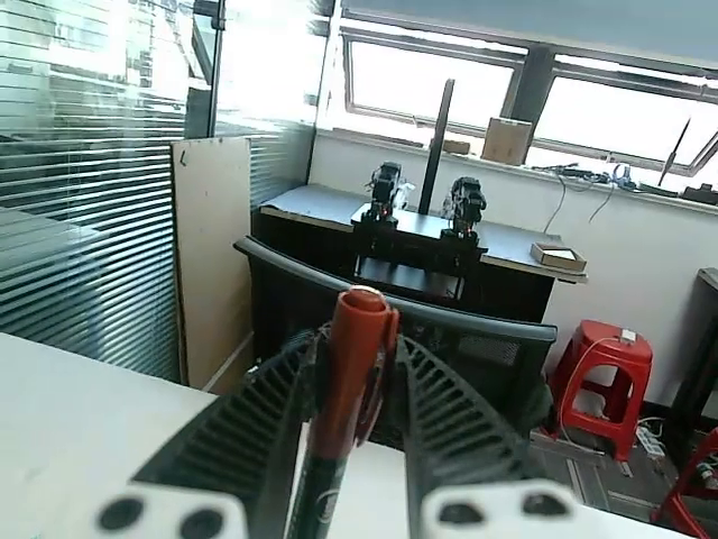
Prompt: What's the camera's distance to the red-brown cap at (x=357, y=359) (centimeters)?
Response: 13.2 centimeters

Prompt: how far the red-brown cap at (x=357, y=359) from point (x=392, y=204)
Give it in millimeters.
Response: 1160 millimeters

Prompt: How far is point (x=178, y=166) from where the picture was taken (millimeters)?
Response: 1089 millimeters

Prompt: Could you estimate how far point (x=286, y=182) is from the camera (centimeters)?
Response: 177.4 centimeters

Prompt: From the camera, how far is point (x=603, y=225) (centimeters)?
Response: 195.6 centimeters

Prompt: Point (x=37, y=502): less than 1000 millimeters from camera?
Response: yep

